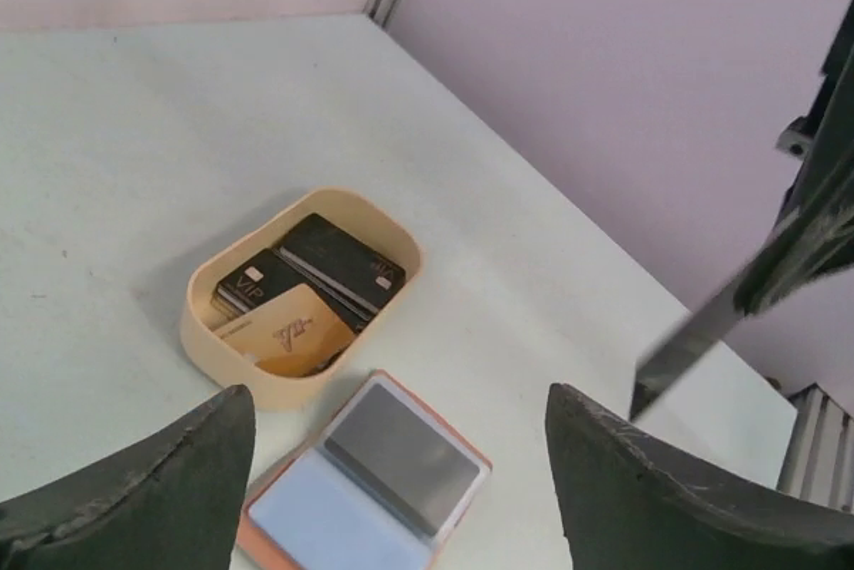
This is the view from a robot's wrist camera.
Would the grey credit card near [383, 443] be close enough for the gripper if its fingertips can move just 12 centimetres? Reply YES or NO. Answer: NO
How do I get the grey credit card near [383, 443] to the location of the beige oval tray near [279, 392]? Answer in camera directions: left/right, up/down, forward/back. In centimetres, please. Roughly is fine. Answer: left by 6 centimetres, then up by 3 centimetres, then back by 2 centimetres
